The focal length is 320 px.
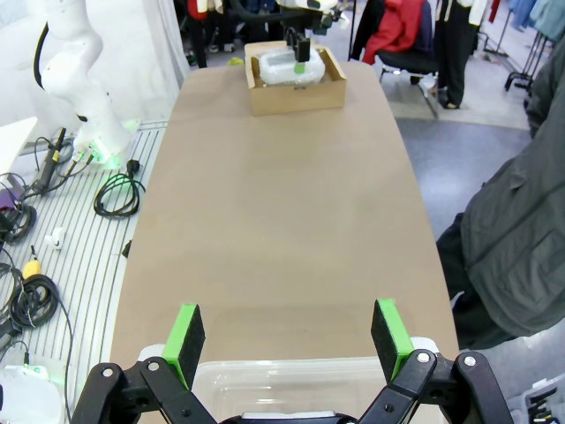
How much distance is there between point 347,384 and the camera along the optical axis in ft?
1.447

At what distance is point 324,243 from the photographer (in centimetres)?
58.4

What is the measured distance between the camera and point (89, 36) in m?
0.634

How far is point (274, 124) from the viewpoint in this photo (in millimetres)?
774

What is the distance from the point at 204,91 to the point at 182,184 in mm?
359

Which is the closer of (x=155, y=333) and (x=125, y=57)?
(x=155, y=333)

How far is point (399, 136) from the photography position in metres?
0.739

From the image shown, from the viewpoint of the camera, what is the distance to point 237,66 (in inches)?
37.46

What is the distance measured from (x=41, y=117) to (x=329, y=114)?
2272mm

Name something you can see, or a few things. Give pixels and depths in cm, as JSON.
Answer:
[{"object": "floor", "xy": [477, 170], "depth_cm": 188.5}]

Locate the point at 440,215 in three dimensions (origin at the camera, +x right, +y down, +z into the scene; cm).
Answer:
(89.6, -1.9, 169.4)

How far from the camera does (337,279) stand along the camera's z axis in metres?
0.543

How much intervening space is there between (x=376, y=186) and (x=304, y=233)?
0.191 m

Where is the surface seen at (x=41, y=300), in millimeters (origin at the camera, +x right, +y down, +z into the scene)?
(-615, 207, 638)

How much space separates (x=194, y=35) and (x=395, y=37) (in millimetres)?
1436

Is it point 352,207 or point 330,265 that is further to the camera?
point 352,207

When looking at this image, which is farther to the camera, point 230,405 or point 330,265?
point 330,265

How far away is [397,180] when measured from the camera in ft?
2.165
